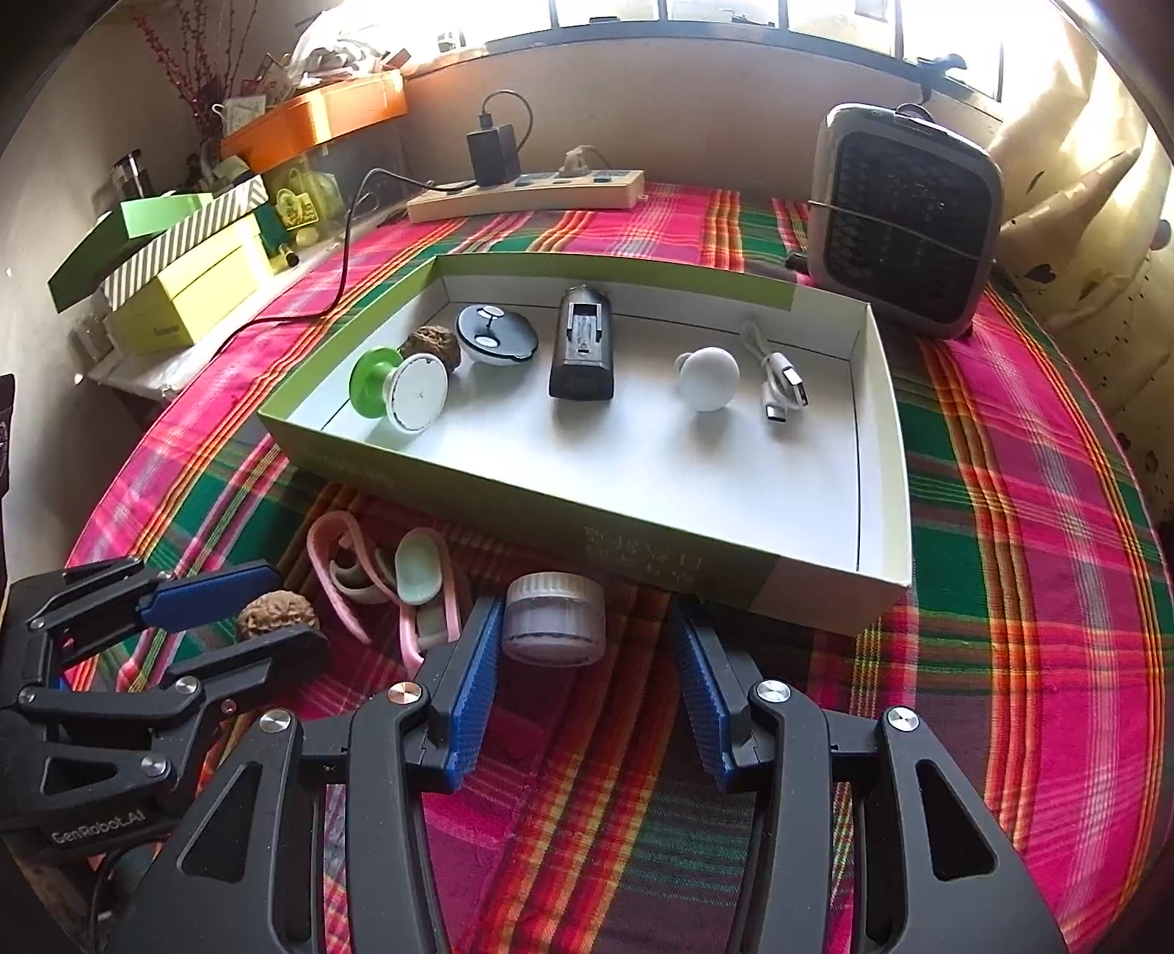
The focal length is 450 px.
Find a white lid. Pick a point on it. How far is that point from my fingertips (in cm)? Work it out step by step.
Where the fingertips would meet: pixel (587, 617), depth ≈ 12.9 cm
White lid: pixel (555, 618), depth ≈ 10.5 cm
Forward = object depth − fingertip depth = 10.5 − 12.9 = -2.4 cm
Right of the fingertips ≈ -0.8 cm
Down from the fingertips ≈ -0.6 cm
Straight-line distance = √(forward² + right² + down²) = √((-2.4)² + (-0.8)² + (-0.6)²) = 2.6 cm
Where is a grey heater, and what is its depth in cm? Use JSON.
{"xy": [907, 221], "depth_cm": 16.5}
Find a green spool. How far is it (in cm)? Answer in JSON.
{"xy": [400, 382], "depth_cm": 16.3}
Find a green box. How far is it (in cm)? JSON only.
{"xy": [470, 481], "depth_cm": 12.3}
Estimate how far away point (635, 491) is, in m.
0.157
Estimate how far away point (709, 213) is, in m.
0.346
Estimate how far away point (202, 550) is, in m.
0.161
